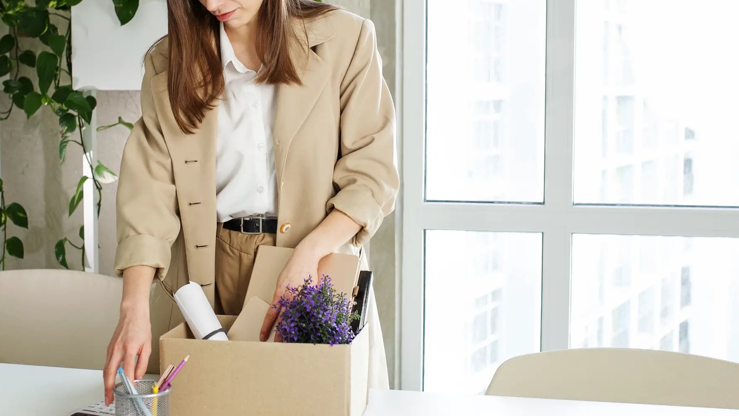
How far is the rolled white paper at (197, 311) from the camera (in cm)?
128.3
